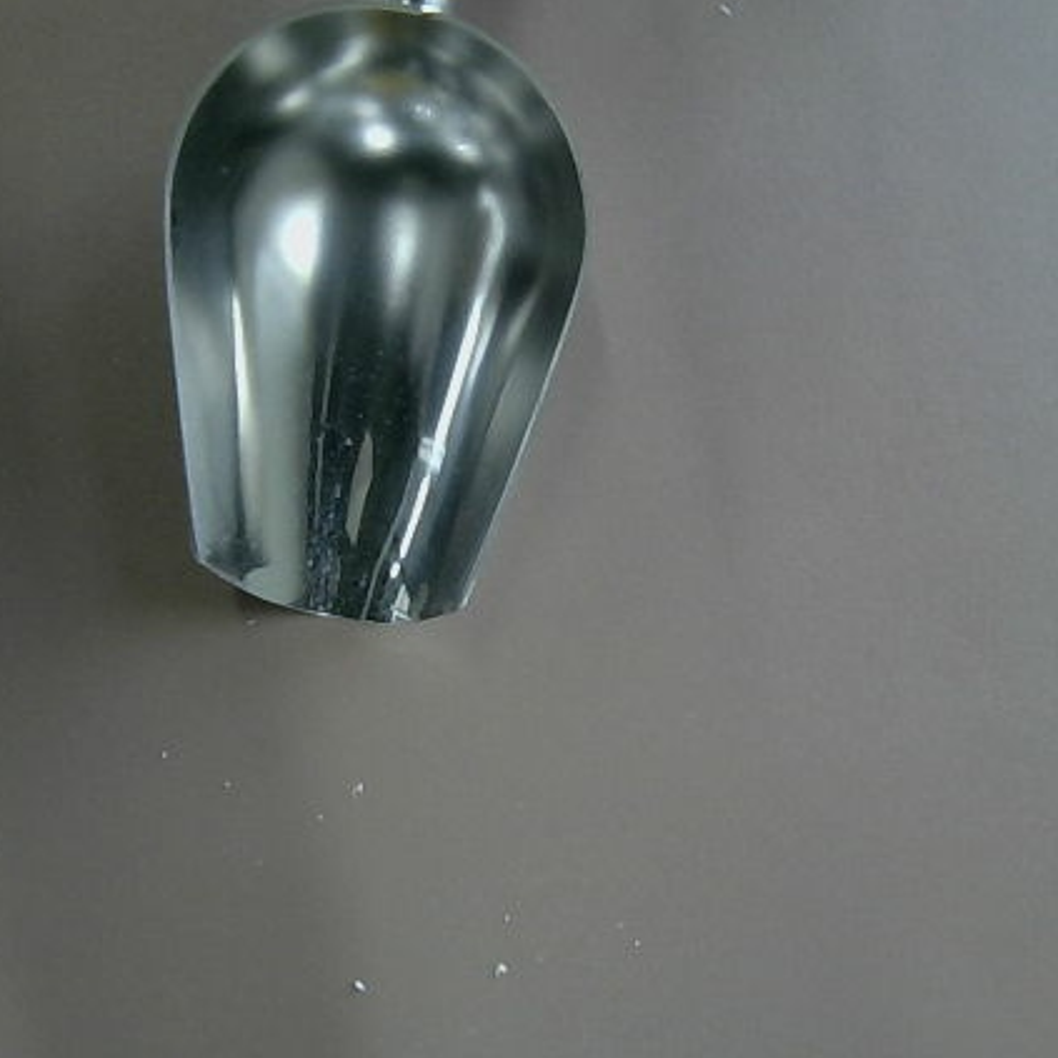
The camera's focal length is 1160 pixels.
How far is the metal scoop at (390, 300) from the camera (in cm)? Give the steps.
Physical size: about 9.3 cm
Edges: (171, 300), (571, 300)
Size in the image = 571 - 171 = 400 px
Depth = focal length * physical size / size in the image = 1160 * 9.3 / 400 = 27.0 cm
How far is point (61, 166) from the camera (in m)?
0.30
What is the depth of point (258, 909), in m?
0.32
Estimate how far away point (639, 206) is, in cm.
30.4
